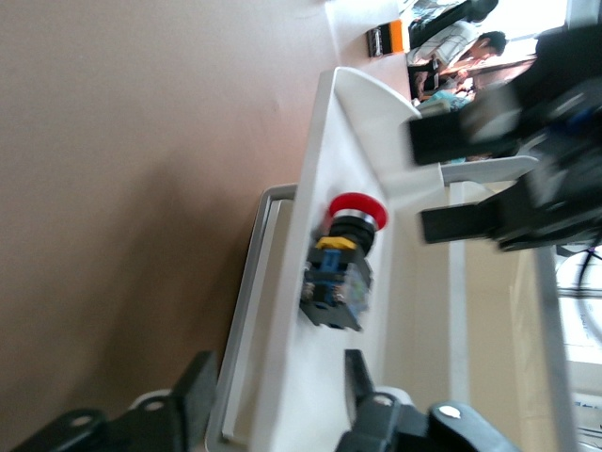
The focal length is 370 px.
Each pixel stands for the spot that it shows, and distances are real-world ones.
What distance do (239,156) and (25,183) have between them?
214mm

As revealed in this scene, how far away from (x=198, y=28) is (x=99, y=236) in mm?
224

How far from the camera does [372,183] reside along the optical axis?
0.310 meters

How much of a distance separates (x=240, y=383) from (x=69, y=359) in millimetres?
165

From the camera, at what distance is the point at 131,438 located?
98mm

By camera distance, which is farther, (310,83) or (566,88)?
(310,83)

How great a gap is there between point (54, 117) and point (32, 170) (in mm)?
38

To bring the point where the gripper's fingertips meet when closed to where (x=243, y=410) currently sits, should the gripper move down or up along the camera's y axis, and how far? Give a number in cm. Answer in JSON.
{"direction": "down", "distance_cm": 11.1}

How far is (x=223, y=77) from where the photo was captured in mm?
380

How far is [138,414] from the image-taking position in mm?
110

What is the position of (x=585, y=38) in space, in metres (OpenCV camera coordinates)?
(0.127, -0.087, 0.164)

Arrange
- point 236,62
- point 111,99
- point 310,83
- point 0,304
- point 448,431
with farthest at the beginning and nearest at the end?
point 310,83 > point 236,62 > point 111,99 > point 0,304 > point 448,431

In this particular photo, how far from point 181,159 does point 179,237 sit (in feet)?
0.227

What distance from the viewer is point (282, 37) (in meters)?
0.496

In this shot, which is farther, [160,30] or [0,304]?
[160,30]

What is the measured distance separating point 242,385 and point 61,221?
0.220 metres

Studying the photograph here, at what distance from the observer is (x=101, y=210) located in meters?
0.254

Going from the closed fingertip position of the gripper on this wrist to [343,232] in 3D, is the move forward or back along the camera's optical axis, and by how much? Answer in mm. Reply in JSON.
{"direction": "forward", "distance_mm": 26}

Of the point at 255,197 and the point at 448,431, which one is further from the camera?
the point at 255,197

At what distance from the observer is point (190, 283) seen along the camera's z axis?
12.94 inches

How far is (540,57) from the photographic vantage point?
17.6 cm

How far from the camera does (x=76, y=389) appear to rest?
23.4 cm

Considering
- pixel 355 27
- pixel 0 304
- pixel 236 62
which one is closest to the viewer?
pixel 0 304

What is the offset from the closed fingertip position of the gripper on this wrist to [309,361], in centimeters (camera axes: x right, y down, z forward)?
(1.3, 0.6, 2.6)

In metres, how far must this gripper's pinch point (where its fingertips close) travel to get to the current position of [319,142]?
0.116

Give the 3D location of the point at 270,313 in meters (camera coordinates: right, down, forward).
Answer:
(-0.035, 0.087, 0.385)

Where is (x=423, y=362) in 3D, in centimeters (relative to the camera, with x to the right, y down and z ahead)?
(10.0, 11.1, 30.4)
